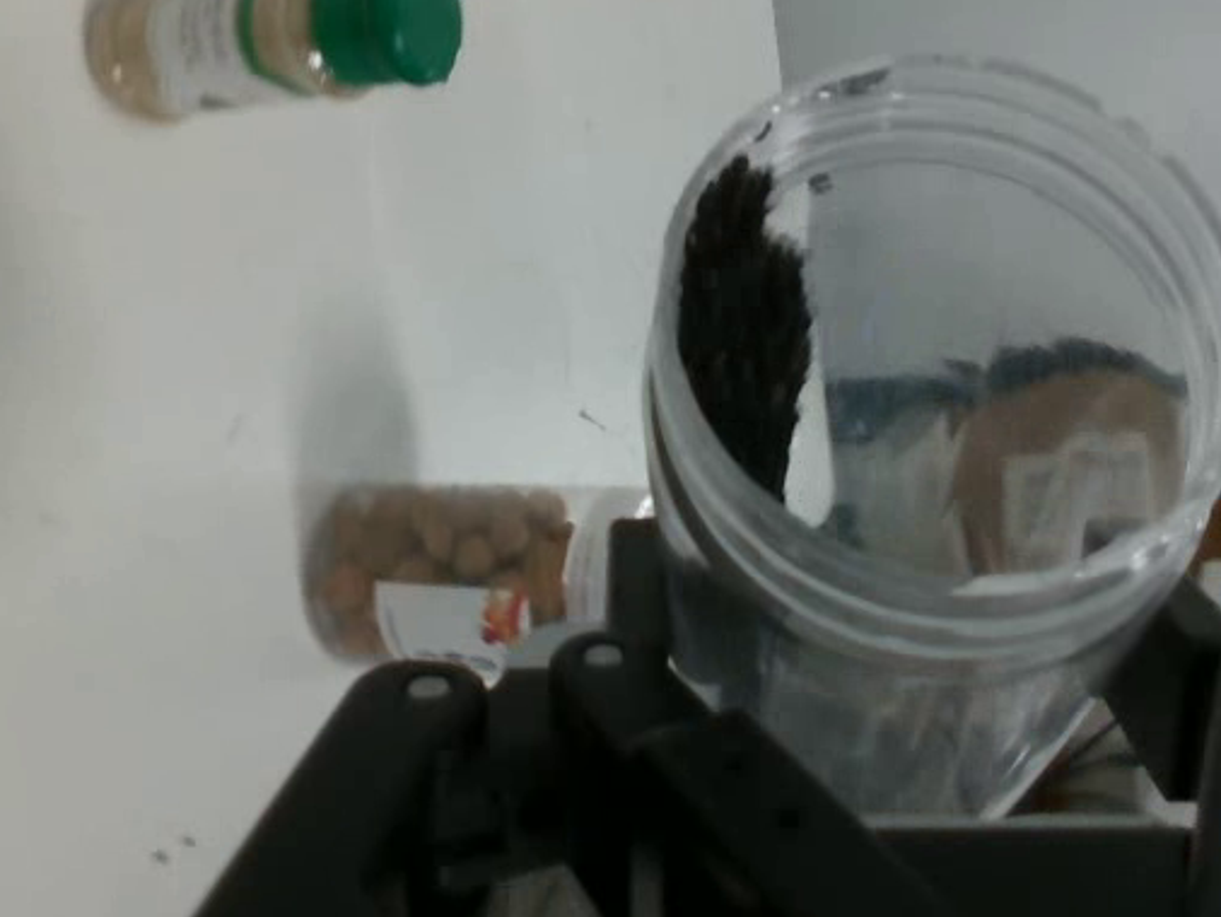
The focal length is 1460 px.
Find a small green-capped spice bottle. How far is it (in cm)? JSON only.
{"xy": [324, 25], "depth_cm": 36.9}
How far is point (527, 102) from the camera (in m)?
0.594
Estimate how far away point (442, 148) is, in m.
0.544
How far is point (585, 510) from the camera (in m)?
0.443
